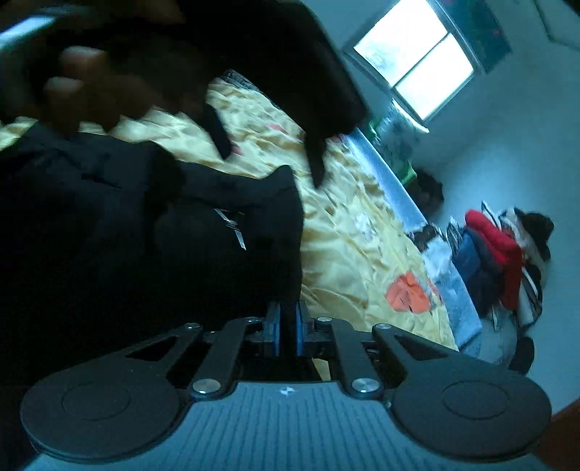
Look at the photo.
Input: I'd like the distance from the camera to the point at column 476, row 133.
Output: 223.4 cm.
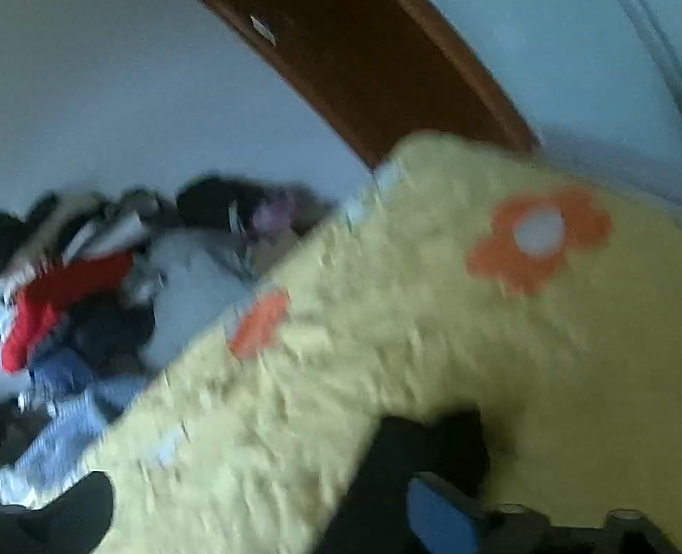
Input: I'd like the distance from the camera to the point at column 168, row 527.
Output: 36.5 cm.
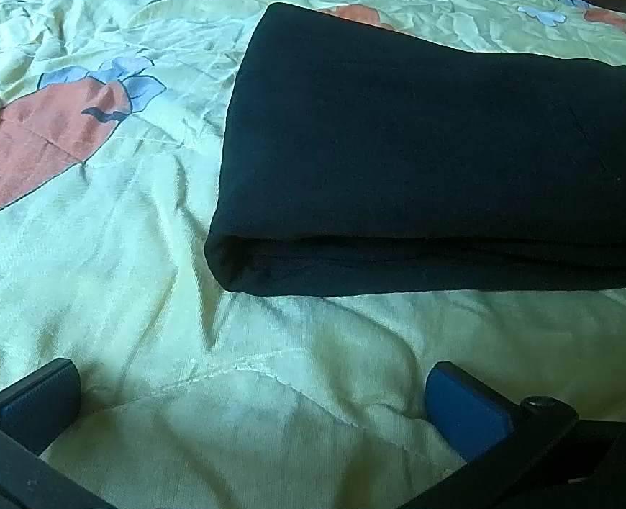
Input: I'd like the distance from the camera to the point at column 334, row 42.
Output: 26.8 cm.
